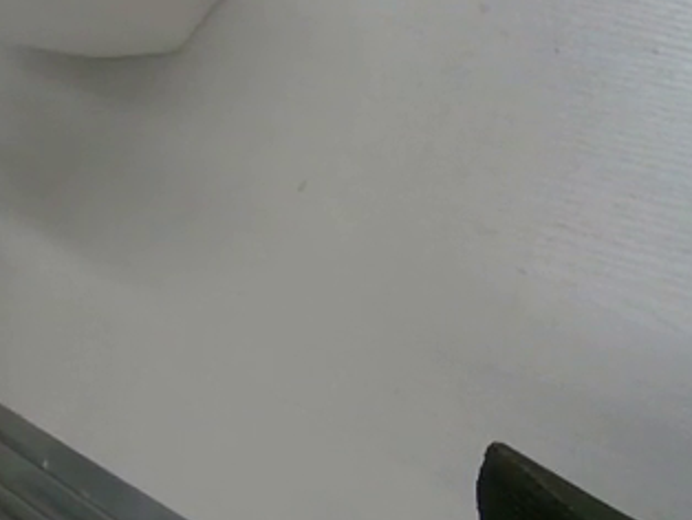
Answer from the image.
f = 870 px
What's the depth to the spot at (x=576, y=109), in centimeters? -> Maybe 39.2 cm.
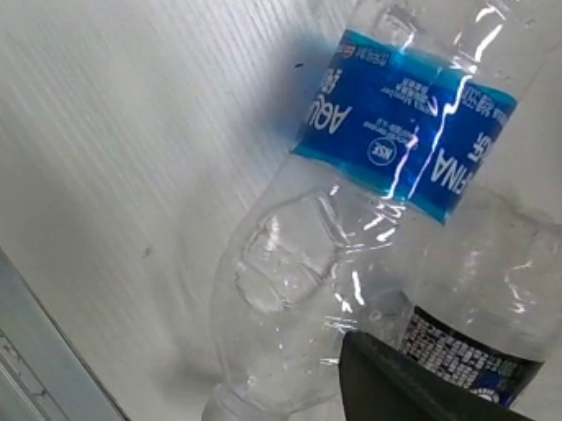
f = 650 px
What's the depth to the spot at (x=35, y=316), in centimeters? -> Maybe 24.5 cm.
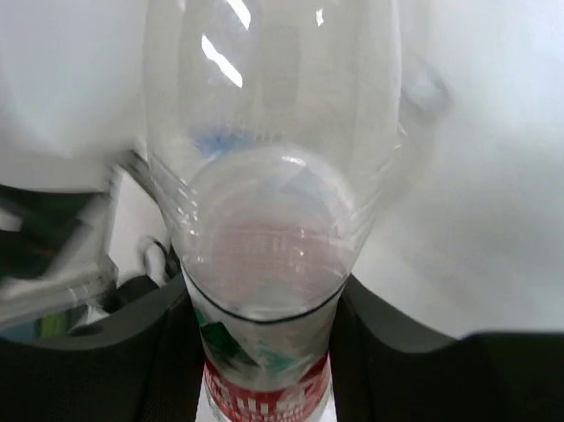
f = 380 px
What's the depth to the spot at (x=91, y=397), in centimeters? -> Maybe 4.3 cm.
